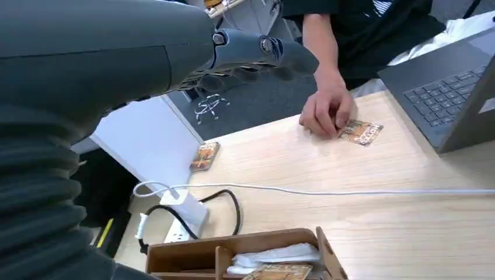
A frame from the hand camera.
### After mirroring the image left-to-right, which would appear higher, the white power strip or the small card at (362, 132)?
the small card

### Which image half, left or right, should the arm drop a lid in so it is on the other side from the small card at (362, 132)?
left

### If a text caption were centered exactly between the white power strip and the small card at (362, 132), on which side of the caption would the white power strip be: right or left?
left

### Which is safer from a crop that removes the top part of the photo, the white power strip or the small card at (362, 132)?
the white power strip

